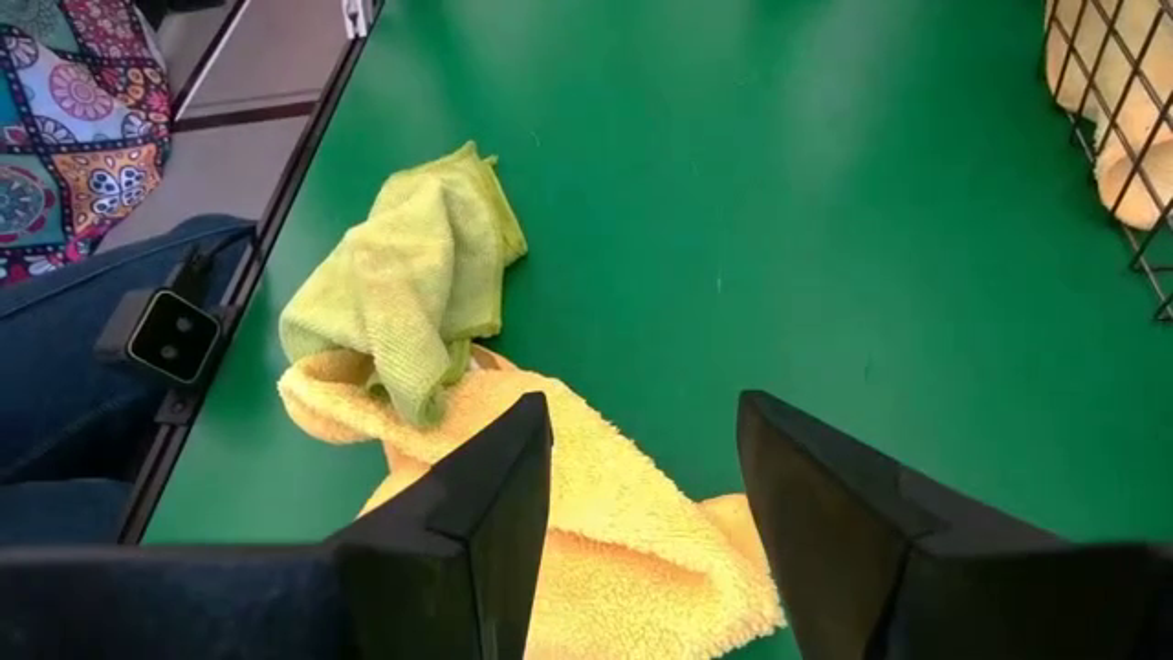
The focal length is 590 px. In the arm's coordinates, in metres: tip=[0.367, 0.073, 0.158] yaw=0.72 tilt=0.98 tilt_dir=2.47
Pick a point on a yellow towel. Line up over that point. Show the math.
Yellow towel: pixel (653, 576)
Going straight down, the gripper lands at: (705, 577)
Offset right in the picture ~ -0.019 m
Offset up in the picture ~ 0.002 m
Picture right, in the arm's axes = (cos(yaw), sin(yaw)) = (cos(0.72), sin(0.72)) = (0.752, 0.659)
Picture up, in the arm's axes = (-sin(yaw), cos(yaw)) = (-0.659, 0.752)
Move = offset right * picture right + offset up * picture up = -0.019 * (0.752, 0.659) + 0.002 * (-0.659, 0.752) = (-0.016, -0.011) m
Target = tip + move = (0.367, 0.073) + (-0.016, -0.011) = (0.351, 0.062) m
Distance to move = sqrt((-0.016)**2 + (-0.011)**2) = 0.019 m
Lined up before moving (within 0.02 m)? 0.019 < 0.02, so yes
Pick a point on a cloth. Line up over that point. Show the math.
Cloth: pixel (396, 301)
Going straight down, the gripper lands at: (705, 577)
Offset right in the picture ~ -0.111 m
Offset up in the picture ~ 0.103 m
Picture right, in the arm's axes = (cos(yaw), sin(yaw)) = (cos(0.72), sin(0.72)) = (0.752, 0.659)
Picture up, in the arm's axes = (-sin(yaw), cos(yaw)) = (-0.659, 0.752)
Move = offset right * picture right + offset up * picture up = -0.111 * (0.752, 0.659) + 0.103 * (-0.659, 0.752) = (-0.151, 0.004) m
Target = tip + move = (0.367, 0.073) + (-0.151, 0.004) = (0.216, 0.077) m
Distance to move = sqrt((-0.151)**2 + 0.004**2) = 0.151 m
Lined up before moving (within 0.02 m)? 0.151 >= 0.02, so no
